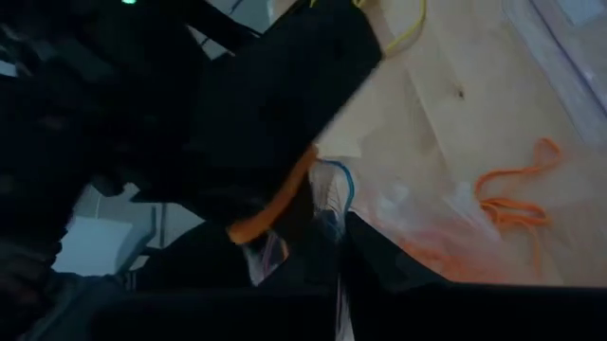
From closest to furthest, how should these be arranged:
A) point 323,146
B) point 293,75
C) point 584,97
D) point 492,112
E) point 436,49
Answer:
point 293,75 → point 584,97 → point 492,112 → point 436,49 → point 323,146

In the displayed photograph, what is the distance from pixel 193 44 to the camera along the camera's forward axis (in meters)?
0.12

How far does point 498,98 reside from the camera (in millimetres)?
283

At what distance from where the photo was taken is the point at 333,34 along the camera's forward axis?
8.3 centimetres

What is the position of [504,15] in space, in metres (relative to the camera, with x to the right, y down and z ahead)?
(0.197, -0.154, 0.299)

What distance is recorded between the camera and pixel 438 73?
0.33 metres

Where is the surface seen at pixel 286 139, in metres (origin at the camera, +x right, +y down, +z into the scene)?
(-0.004, -0.008, 0.074)

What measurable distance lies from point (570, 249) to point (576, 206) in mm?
32

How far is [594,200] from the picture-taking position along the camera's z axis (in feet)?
0.73

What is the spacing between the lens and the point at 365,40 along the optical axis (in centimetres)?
9.2

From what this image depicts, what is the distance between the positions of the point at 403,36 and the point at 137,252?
0.80 m

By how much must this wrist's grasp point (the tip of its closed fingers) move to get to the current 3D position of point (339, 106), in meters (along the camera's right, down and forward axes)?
(-0.001, -0.036, -0.027)

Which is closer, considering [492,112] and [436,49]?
[492,112]

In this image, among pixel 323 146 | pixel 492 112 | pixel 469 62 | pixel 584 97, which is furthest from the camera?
pixel 323 146

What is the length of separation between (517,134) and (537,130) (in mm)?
14

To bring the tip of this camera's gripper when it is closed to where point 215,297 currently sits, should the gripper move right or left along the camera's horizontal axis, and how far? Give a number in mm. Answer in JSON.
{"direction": "left", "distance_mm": 21}

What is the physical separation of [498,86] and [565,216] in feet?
0.42

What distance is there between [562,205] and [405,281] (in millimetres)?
251

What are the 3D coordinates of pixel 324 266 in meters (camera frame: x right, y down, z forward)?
(0.004, 0.020, 0.064)

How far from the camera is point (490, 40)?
0.990 feet

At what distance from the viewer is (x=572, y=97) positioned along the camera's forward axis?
0.805ft

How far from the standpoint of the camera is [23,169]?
8.6 centimetres

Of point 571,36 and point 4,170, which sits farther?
point 571,36

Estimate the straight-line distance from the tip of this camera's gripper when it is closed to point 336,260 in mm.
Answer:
39

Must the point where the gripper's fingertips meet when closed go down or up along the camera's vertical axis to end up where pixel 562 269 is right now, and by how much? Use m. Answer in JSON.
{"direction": "down", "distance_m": 0.054}

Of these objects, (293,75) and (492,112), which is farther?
(492,112)
